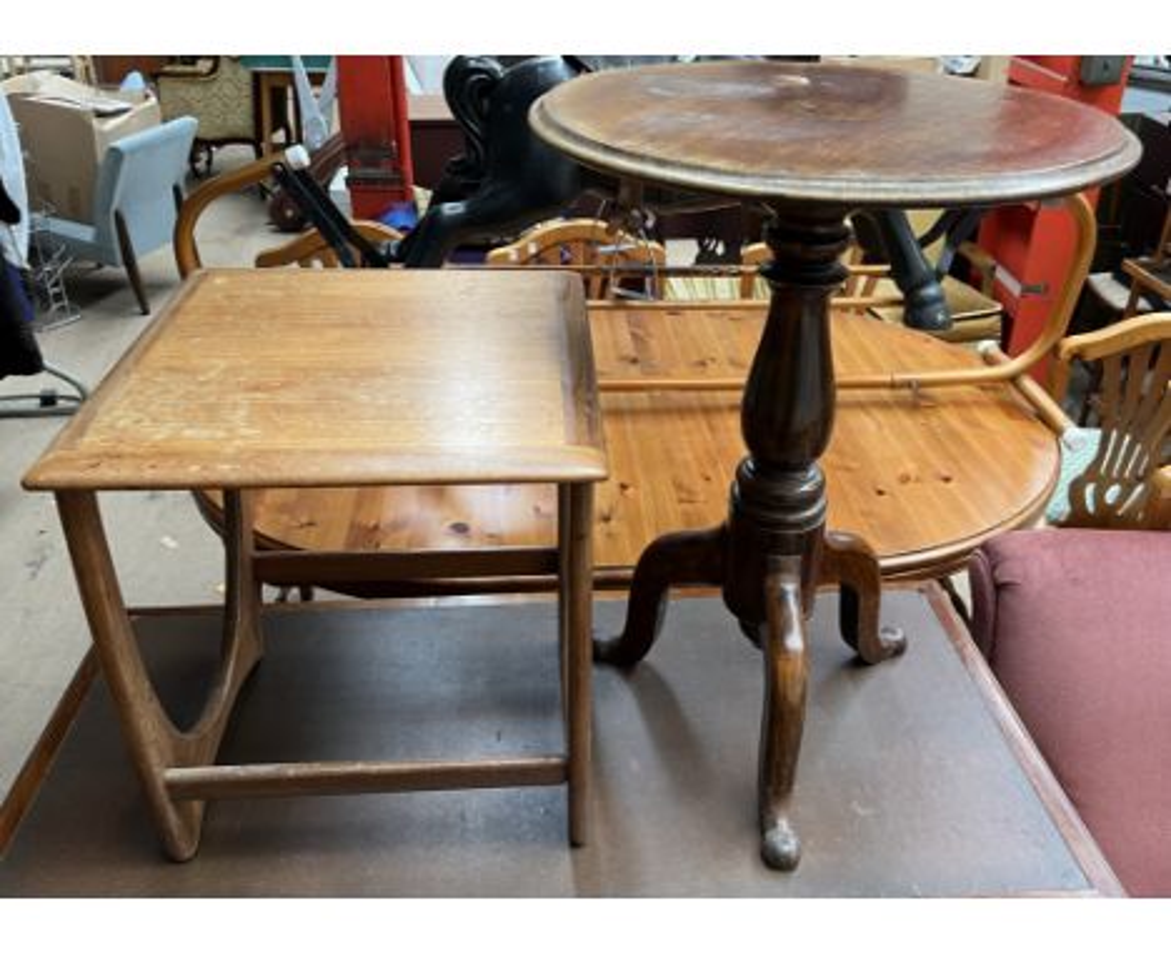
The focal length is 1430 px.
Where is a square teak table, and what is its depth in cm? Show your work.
Location: (326, 431)
Endpoints: (111, 691), (566, 276)
Span in the image = sqrt((566 - 111)**2 + (691 - 276)**2) = 616 px
True span ~ 51.7 cm
Distance = focal length * true span / span in the image = 1430 * 51.7 / 616 = 120.0 cm
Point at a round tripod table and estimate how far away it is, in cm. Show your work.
Location: (809, 233)
Endpoints: (764, 857), (846, 68)
Span in the image = sqrt((846 - 764)**2 + (857 - 68)**2) = 793 px
True span ~ 67.7 cm
Distance = focal length * true span / span in the image = 1430 * 67.7 / 793 = 122.1 cm
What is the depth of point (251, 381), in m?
1.195
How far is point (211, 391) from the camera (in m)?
1.177
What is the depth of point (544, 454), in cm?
109.9
